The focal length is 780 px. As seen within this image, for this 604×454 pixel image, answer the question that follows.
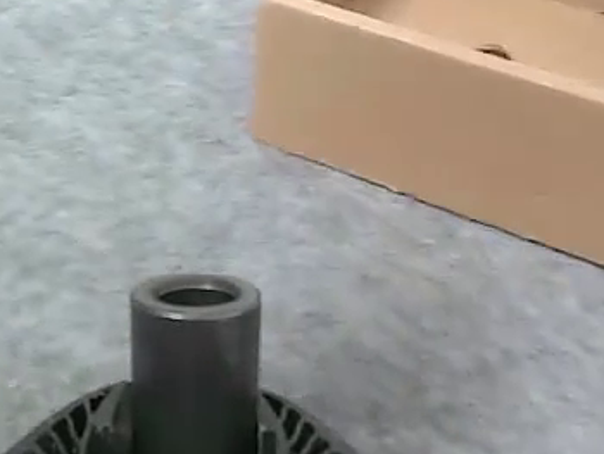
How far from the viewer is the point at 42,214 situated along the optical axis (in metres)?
0.29

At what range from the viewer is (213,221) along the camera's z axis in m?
0.30

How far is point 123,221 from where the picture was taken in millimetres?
293

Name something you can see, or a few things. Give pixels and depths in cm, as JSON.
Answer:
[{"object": "black sleeve", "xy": [195, 404], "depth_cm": 11.6}]

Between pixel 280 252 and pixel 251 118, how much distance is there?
6.8cm

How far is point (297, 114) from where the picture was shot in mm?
316

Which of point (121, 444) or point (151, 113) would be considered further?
point (151, 113)

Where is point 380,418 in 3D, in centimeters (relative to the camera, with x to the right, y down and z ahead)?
(2.5, 6.1, 24.8)

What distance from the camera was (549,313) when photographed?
0.943ft

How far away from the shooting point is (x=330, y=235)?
0.30m

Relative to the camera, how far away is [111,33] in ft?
1.23

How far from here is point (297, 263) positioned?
28.9cm

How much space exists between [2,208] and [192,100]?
10.0 cm

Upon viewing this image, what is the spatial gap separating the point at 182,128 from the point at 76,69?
0.202ft

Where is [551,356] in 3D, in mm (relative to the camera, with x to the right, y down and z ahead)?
(85, 45, 274)

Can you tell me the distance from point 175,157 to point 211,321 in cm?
21.4

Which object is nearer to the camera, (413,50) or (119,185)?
(413,50)

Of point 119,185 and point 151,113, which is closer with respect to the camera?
point 119,185
